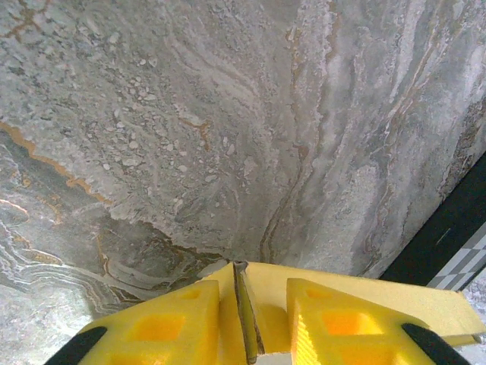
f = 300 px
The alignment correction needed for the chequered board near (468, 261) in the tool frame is 25.9cm right and 16.4cm down.
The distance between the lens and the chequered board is 35.0cm.
